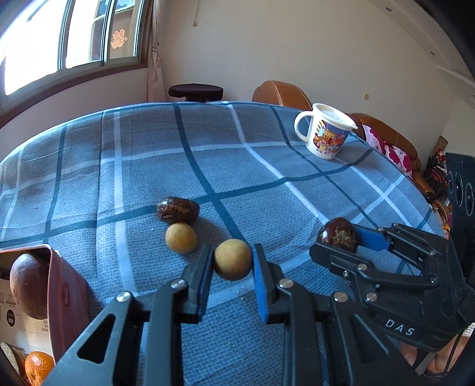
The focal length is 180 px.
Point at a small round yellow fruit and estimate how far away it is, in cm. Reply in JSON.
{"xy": [233, 255], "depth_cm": 10.5}
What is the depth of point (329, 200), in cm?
23.5
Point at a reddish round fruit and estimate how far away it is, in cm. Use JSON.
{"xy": [338, 232], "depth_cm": 12.8}
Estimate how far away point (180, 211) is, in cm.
14.4
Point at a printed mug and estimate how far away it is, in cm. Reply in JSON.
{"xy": [330, 126], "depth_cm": 28.2}
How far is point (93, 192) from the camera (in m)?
0.173
